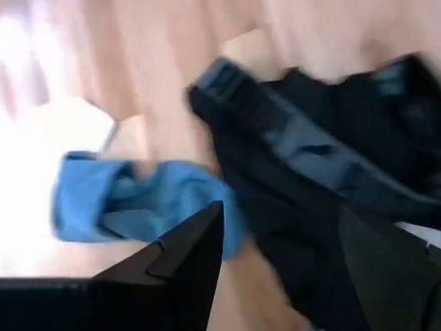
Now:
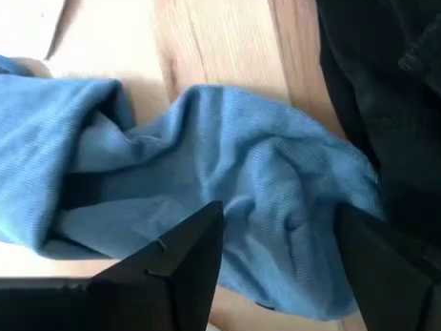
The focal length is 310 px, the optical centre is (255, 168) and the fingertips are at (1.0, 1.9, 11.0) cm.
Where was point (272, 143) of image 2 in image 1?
[192, 183]
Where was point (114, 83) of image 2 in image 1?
[129, 161]
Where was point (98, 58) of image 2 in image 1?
[124, 152]
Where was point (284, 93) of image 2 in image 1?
[195, 162]
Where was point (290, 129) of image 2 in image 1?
[198, 176]
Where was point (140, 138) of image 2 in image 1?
[139, 183]
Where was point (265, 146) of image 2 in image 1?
[189, 184]
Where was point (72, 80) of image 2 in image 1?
[113, 161]
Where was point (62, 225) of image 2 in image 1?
[104, 220]
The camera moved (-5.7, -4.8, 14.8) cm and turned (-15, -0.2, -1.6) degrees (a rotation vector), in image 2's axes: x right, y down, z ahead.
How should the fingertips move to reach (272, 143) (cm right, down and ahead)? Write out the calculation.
Match in image 1: (192, 183)
Lens distortion: small
Without the rotation = (192, 183) rotated by (15, 0.2, 1.6) degrees = (192, 99)
Parallax in x = 192 - 272 = -80 px
Pixels from centre = 192 - 255 = -63 px
Depth = (focal length * move right - pixels from centre * move ahead) / parallax = (310 * (-5.7) - (-63) * 14.8) / (-80) = (-1767 - (-932.4)) / (-80) = -834.6 / (-80) = 10.4 cm
Right of the camera = (x - centre x) * depth / focal length = (272 - 255) * 10.4 / 310 = 0.6 cm
Down from the camera = (y - centre y) * depth / focal length = (143 - 168) * 10.4 / 310 = -0.8 cm
Offset = (right, down, depth) - fingertips = (0.6, -0.8, 10.4) - (1.0, 1.9, 11.0) = (-0.4, -2.7, -0.6) cm
Would closing now pinch that exact spot? no
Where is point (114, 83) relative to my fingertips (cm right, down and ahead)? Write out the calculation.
Match in image 1: (129, 161)
Lens distortion: small
Without the rotation = (129, 161) rotated by (15, 0.2, 1.6) degrees = (126, 74)
Parallax in x = 126 - 114 = 12 px
Pixels from centre = 126 - 255 = -129 px
Depth = (focal length * move right - pixels from centre * move ahead) / parallax = (310 * (-5.7) - (-129) * 14.8) / 12 = (-1767 - (-1909.2)) / 12 = 142.2 / 12 = 11.8 cm
Right of the camera = (x - centre x) * depth / focal length = (114 - 255) * 11.8 / 310 = -5.4 cm
Down from the camera = (y - centre y) * depth / focal length = (83 - 168) * 11.8 / 310 = -3.2 cm
Offset = (right, down, depth) - fingertips = (-5.4, -3.2, 11.8) - (1.0, 1.9, 11.0) = (-6.4, -5.1, 0.8) cm
Would closing now pinch that exact spot? no
